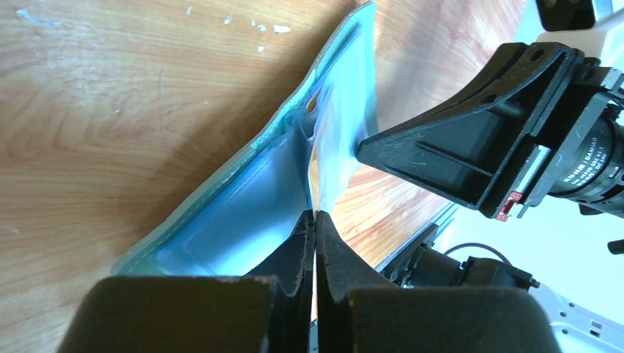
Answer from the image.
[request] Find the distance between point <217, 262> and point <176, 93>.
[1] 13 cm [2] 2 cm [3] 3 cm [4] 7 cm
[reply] [4] 7 cm
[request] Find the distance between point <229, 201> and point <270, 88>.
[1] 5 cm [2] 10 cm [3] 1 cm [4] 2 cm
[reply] [1] 5 cm
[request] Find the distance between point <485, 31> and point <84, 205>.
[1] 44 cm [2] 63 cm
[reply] [1] 44 cm
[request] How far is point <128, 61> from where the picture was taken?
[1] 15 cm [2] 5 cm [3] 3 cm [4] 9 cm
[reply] [4] 9 cm
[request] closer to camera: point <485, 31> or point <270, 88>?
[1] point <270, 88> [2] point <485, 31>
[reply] [1] point <270, 88>
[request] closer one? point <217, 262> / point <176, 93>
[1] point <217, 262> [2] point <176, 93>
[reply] [2] point <176, 93>
